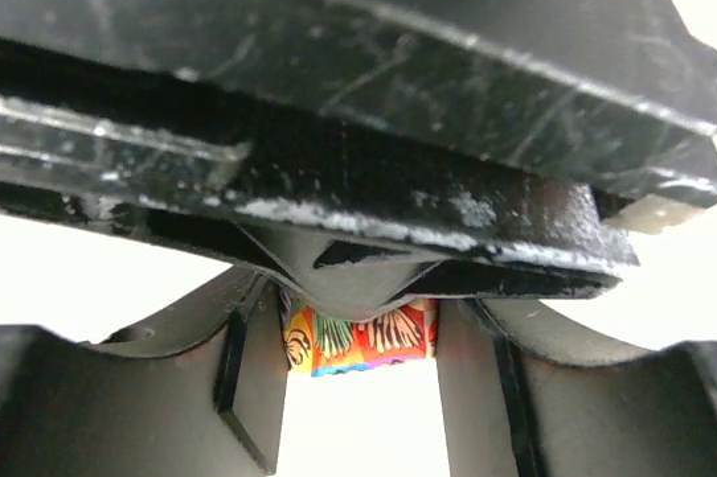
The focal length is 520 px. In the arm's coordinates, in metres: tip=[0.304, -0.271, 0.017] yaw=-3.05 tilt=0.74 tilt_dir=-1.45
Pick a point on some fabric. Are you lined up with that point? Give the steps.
Fabric: pixel (324, 344)
Spot straight below the gripper: (363, 235)
Error right in the image ≈ -0.009 m
Error up in the image ≈ -0.018 m
Image right, in the arm's axes = (cos(yaw), sin(yaw)) = (cos(-3.05), sin(-3.05)) = (-0.996, -0.091)
Image up, in the arm's axes = (-sin(yaw), cos(yaw)) = (0.091, -0.996)
Move = error right * image right + error up * image up = -0.009 * (-0.996, -0.091) + (-0.018) * (0.091, -0.996) = (0.007, 0.019) m
Target = tip + move = (0.304, -0.271) + (0.007, 0.019) = (0.311, -0.252) m
Distance to move = sqrt(0.007^2 + 0.019^2) = 0.02025 m
Lined up (within 0.02 m)? 0.02025 >= 0.02, so no
